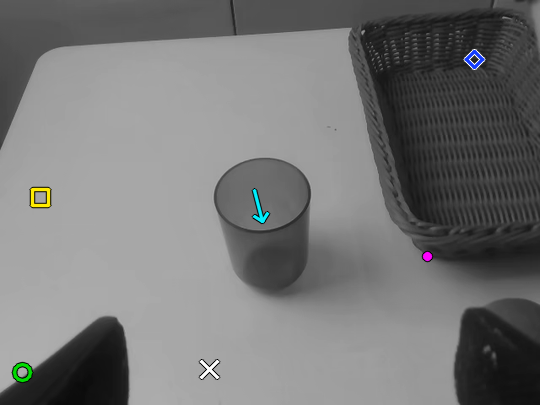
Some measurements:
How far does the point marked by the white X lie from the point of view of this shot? Approx. 349 mm.
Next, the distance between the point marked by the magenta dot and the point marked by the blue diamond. Approx. 308 mm.
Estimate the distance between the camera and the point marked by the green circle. Approx. 349 mm.
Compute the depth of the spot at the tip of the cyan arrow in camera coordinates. Approx. 358 mm.
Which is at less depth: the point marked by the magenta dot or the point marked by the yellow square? The point marked by the magenta dot.
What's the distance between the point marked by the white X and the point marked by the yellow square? Approx. 278 mm.
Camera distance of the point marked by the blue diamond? Approx. 559 mm.
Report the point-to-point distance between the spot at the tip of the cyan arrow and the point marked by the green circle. Approx. 235 mm.
